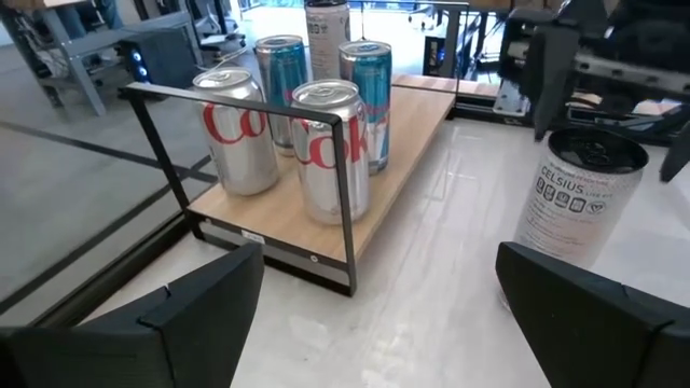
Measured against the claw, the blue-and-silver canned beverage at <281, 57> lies left.
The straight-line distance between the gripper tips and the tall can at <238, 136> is 10 inches.
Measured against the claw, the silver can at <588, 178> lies right.
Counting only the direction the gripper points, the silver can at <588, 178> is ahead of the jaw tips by 4 inches.
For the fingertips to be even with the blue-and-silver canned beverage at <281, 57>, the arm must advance 12 inches.
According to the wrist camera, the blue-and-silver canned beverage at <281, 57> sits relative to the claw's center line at 3 inches up.
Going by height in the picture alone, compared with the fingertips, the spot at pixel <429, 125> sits higher.
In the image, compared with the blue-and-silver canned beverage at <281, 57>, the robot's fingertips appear lower.
